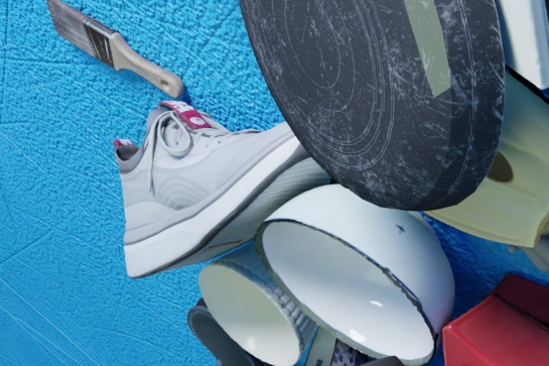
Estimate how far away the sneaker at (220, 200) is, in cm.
71.9
